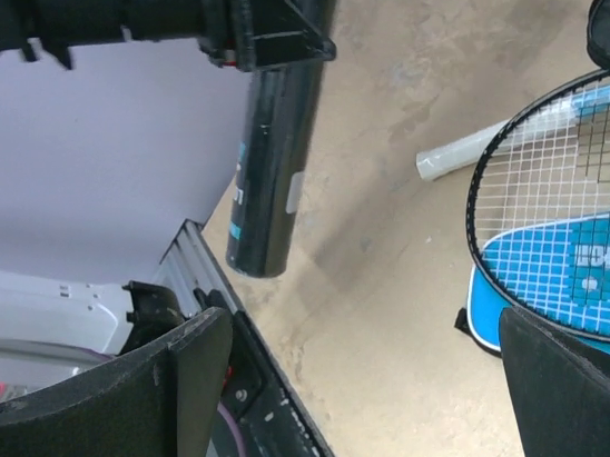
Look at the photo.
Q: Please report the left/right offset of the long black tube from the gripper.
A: Roughly 0.07 m left for the long black tube.
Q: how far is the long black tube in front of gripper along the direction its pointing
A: Still 0.28 m.
